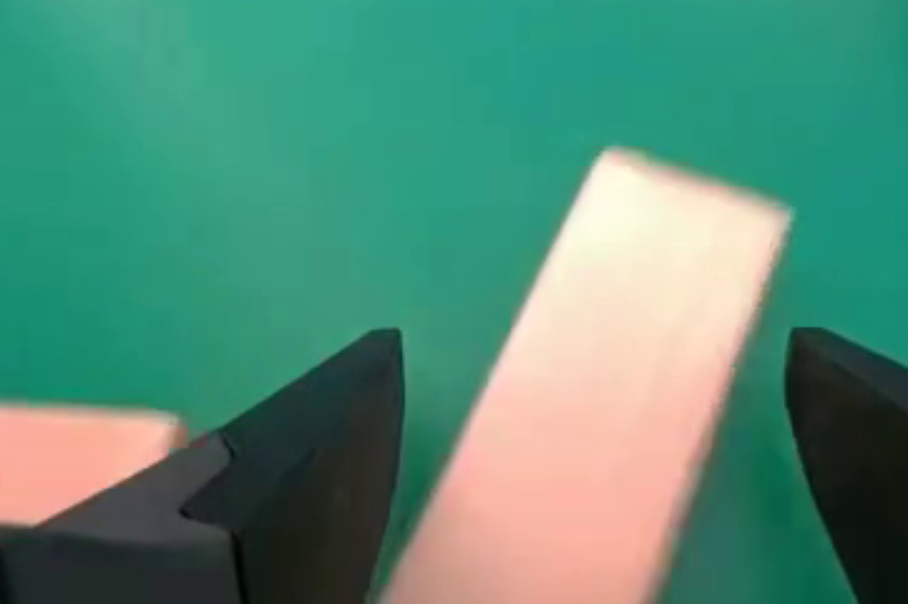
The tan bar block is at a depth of 110 millimeters.
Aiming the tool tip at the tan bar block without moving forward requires 1 millimeter left and 6 millimeters down.
